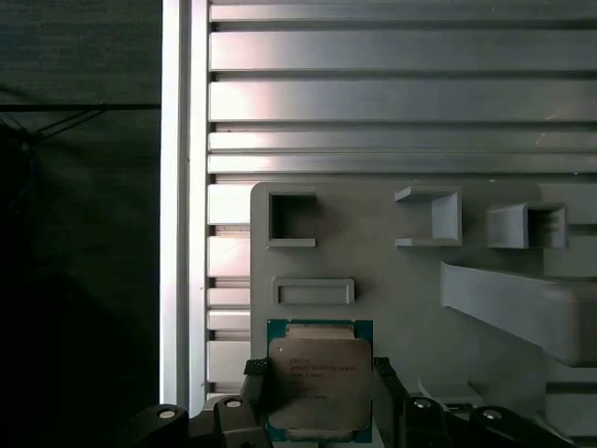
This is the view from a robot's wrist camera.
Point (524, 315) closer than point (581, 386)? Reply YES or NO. YES
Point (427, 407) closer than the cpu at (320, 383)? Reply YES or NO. YES
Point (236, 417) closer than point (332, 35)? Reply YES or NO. YES
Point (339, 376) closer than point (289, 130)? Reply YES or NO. YES
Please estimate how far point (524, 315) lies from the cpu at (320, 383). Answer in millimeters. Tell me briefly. It comes to 101 mm.
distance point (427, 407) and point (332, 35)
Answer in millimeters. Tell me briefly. The distance is about 269 mm.
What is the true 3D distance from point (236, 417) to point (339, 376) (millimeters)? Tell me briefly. Roughly 62 mm.
